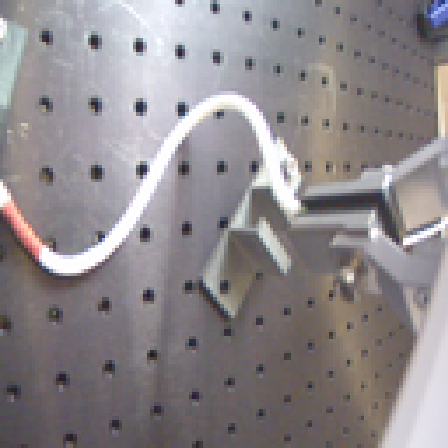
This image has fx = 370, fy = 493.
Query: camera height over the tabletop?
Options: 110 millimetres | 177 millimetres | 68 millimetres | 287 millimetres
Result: 177 millimetres
